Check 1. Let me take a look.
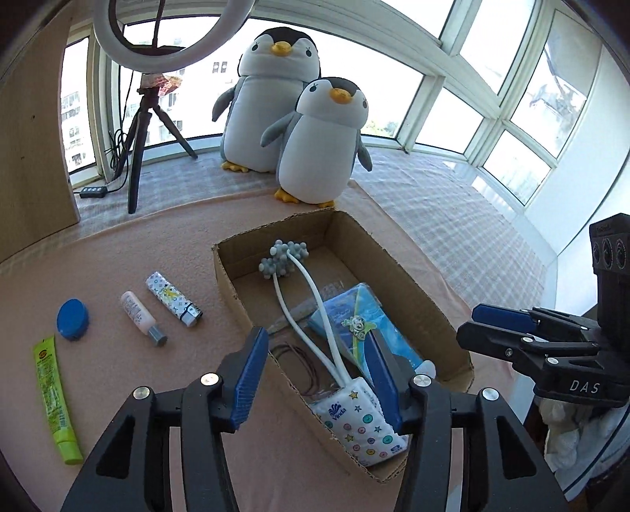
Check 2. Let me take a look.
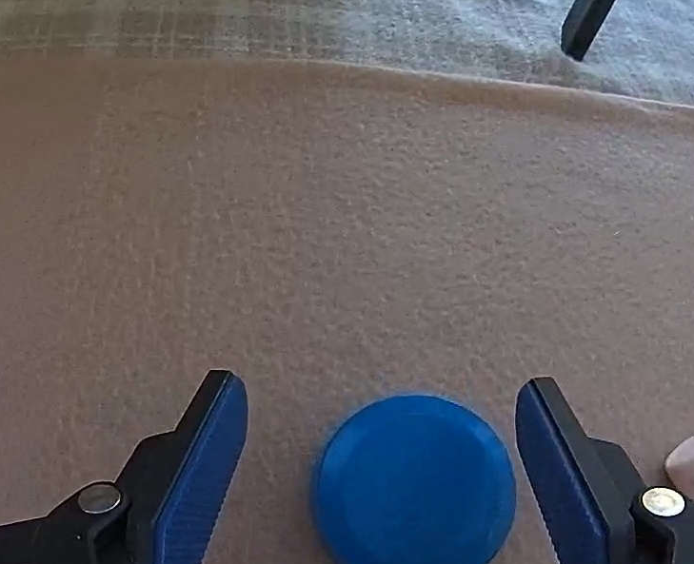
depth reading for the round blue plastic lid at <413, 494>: 0.13 m.
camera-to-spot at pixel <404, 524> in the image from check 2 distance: 0.13 m.
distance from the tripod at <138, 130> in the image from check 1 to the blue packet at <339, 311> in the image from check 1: 0.38 m.
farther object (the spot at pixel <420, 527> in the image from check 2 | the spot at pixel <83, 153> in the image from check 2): The spot at pixel <83, 153> in the image from check 2.
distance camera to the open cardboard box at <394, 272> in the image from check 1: 0.27 m.
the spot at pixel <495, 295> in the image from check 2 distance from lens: 0.17 m.
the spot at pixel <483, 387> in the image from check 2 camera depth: 0.16 m.
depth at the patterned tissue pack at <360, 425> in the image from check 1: 0.16 m.
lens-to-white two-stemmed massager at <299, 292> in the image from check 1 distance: 0.28 m.
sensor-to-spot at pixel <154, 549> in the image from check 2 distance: 0.07 m.
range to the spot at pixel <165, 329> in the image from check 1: 0.21 m.
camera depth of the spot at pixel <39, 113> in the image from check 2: 0.17 m.
